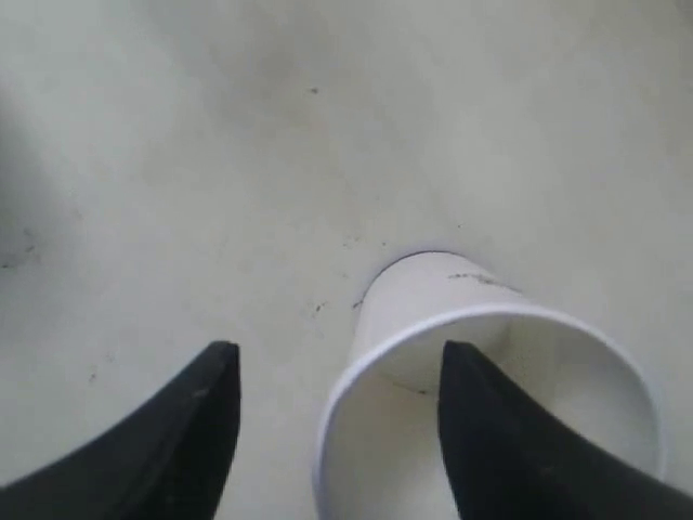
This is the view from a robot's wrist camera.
What move in the plane normal to the approach direction makes the tool tip face the paper cup at pixel 412,298 head-on?
Roughly 1.7 cm right and 1.3 cm up.
How far ahead of your fingertips is the paper cup at pixel 412,298, counting only the way the gripper faces?
That'd be 1.4 cm.
